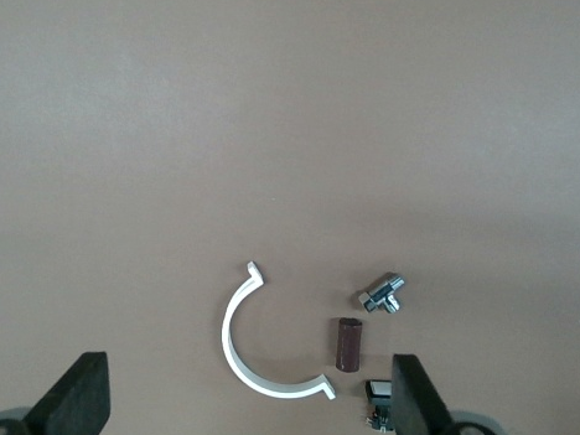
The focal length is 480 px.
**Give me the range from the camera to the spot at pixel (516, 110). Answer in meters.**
Estimated at 0.591 m.

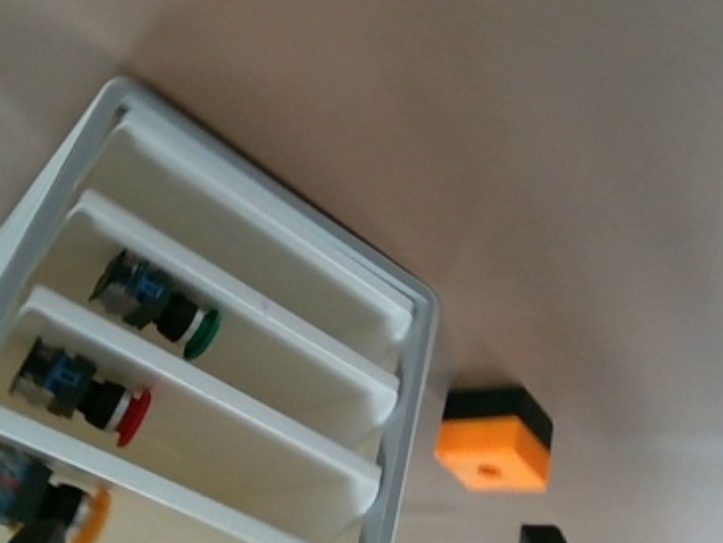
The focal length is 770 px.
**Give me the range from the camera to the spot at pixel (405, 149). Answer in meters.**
Estimated at 0.474 m.

